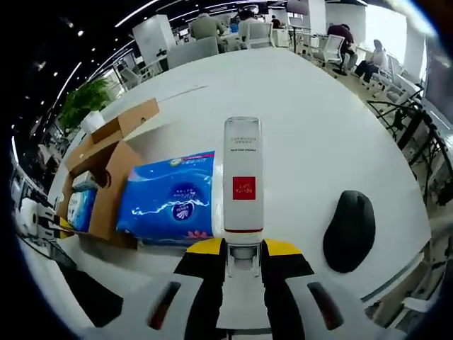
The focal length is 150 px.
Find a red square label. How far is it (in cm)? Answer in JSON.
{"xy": [244, 190], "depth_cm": 9.3}
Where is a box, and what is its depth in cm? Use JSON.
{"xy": [110, 148], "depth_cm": 18.8}
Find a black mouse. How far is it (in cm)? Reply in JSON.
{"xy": [348, 241], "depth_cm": 12.0}
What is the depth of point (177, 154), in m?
0.264
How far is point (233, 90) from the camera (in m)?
0.369
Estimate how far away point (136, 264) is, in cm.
16.1
